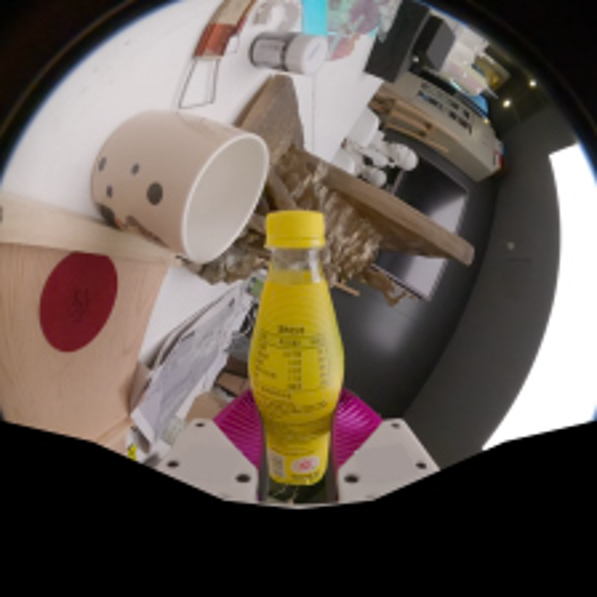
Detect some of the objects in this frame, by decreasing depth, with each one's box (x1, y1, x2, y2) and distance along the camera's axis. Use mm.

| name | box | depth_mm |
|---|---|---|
| black monitor | [376, 155, 469, 301] | 2057 |
| white figurine | [360, 165, 386, 187] | 1988 |
| white figurine | [360, 147, 392, 168] | 1874 |
| white figurine | [370, 131, 389, 152] | 1807 |
| white figurine | [386, 144, 418, 171] | 1783 |
| white figurine | [346, 107, 381, 147] | 1245 |
| white figurine | [333, 149, 362, 176] | 1169 |
| white plastic packet | [131, 280, 253, 456] | 447 |
| beige spotted mug | [91, 112, 269, 264] | 80 |

